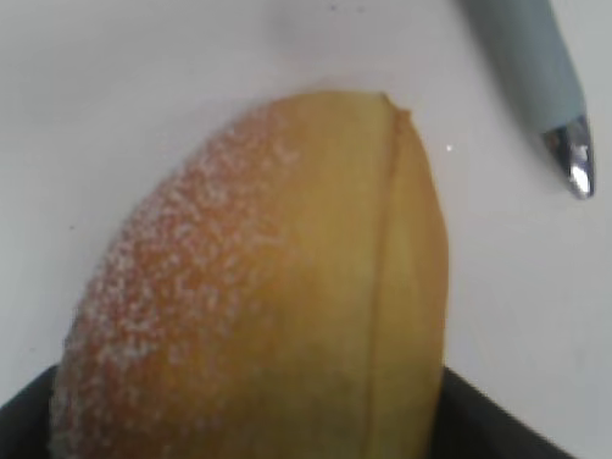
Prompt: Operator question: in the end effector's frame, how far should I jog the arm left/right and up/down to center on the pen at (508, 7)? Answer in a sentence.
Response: Aligning the claw with the pen at (508, 7) in gripper coordinates takes 4.6 cm to the right and 7.4 cm up.

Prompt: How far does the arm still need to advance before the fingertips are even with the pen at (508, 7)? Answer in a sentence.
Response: Only counting the approach direction, the pen at (508, 7) is forward of the fingertip plane by 1.3 cm.

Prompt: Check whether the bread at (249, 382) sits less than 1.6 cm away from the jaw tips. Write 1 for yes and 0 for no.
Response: 0

